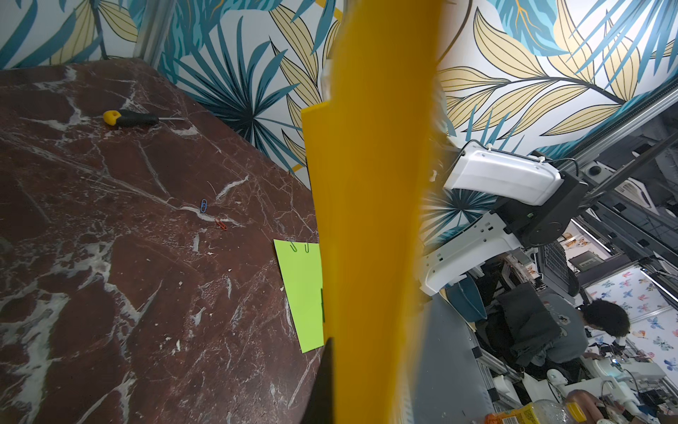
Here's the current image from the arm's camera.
Tell me the distance from the camera to the yellow-handled screwdriver near (130, 118). Answer: 41.9 centimeters
Give the pixel coordinates of the loose blue paperclip. Answer: (203, 205)
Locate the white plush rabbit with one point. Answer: I don't see the white plush rabbit anywhere in the frame.
I want to know how far the loose red paperclip near (220, 224) is from the camera. Answer: 44.2 centimeters
